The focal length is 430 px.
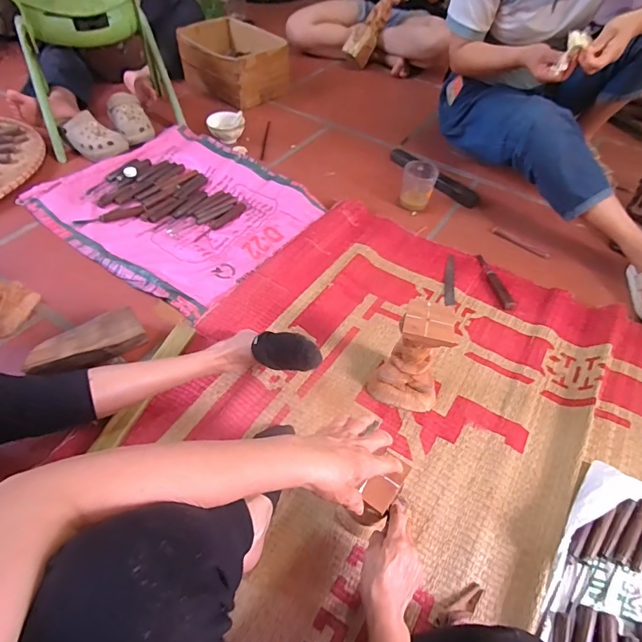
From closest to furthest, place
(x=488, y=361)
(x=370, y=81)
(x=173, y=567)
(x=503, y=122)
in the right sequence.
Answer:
(x=173, y=567) → (x=488, y=361) → (x=503, y=122) → (x=370, y=81)

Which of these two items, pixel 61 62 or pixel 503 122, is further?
pixel 61 62

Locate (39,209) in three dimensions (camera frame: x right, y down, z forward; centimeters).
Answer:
(-67.2, -26.6, 105.6)

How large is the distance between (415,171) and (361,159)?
9.33 inches

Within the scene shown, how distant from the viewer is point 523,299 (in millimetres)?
933

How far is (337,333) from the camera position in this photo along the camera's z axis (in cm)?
86.3

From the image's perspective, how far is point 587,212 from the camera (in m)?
0.95

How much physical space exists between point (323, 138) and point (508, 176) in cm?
56.5

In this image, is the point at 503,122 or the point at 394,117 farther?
the point at 394,117

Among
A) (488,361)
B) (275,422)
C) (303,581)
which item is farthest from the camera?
(488,361)

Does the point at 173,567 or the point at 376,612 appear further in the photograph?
the point at 376,612

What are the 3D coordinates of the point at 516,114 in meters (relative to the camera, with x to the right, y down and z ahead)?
(0.436, -0.459, 0.972)

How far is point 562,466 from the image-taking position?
68.8 cm

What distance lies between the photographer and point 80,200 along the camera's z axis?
108.8 centimetres

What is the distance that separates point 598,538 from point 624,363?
373mm

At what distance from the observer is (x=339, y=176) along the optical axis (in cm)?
121.7

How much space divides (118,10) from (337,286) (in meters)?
0.86

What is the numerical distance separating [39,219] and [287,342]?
30.03 inches

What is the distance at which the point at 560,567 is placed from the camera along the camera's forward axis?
1.902 feet

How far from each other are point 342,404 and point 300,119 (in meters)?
1.03

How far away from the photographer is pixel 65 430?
0.67 meters

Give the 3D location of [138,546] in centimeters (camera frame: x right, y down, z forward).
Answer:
(-10.3, 12.7, 24.1)

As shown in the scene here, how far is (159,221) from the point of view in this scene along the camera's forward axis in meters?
1.05
